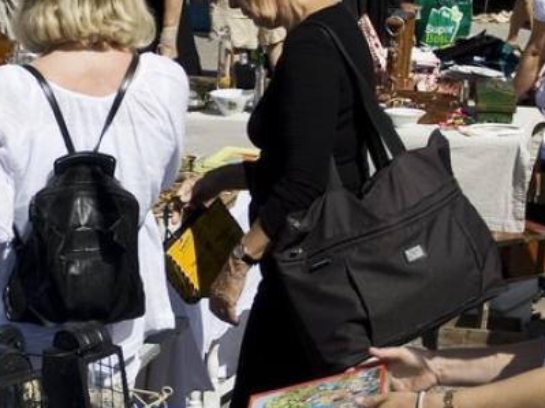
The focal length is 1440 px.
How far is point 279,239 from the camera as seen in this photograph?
3068 mm

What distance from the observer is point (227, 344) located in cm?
407

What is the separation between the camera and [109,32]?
10.5 feet

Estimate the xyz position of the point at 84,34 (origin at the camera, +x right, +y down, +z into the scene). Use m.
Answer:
(-0.42, -0.37, 3.16)

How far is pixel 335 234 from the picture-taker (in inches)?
117

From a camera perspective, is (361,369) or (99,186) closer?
(361,369)

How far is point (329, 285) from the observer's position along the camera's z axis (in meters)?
2.96

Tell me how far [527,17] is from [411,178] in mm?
3747

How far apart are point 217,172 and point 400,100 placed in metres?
1.93

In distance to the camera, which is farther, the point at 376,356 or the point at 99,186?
the point at 99,186

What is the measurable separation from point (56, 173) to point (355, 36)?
29.3 inches

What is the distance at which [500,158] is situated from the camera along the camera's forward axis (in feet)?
16.8

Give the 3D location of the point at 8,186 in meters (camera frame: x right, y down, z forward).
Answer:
(-0.57, -0.04, 3.08)

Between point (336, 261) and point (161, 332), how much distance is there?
0.73 meters

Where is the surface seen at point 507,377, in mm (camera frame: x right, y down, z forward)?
(377, 283, 2410)

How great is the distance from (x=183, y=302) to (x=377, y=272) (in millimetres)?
967

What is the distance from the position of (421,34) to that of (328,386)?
5.92m

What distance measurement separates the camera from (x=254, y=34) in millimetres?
7473

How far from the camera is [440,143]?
3.23 meters

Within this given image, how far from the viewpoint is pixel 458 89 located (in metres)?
5.98
